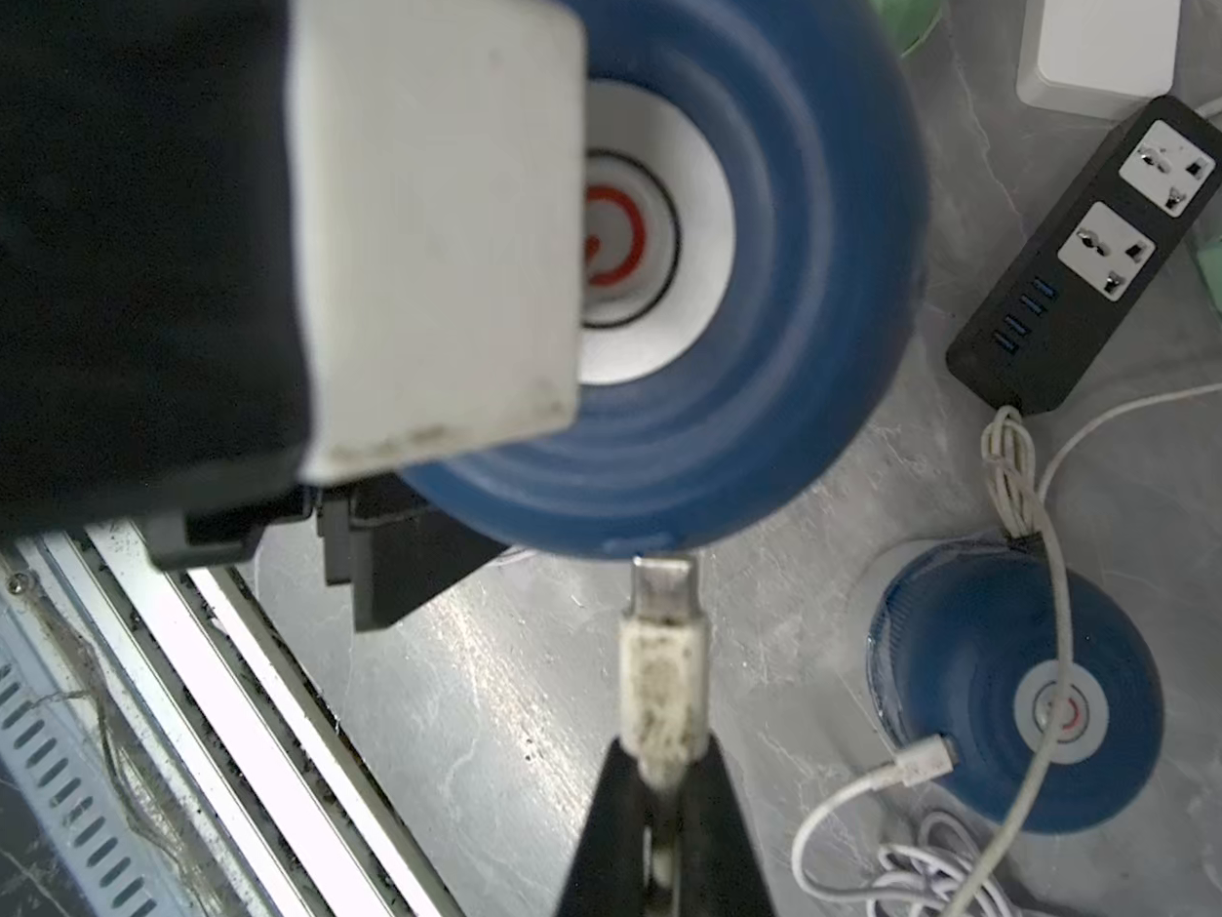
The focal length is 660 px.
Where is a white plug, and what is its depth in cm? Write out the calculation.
Location: (663, 669)
Endpoints: (618, 676), (708, 676)
Apparent size = 708 - 618 = 90 px
Physical size ≈ 1.1 cm
Depth = focal length × physical size / apparent size = 660 × 1.1 / 90 = 8.1 cm
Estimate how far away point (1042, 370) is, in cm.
30.4
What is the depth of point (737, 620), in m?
0.326
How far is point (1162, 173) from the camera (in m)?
0.312
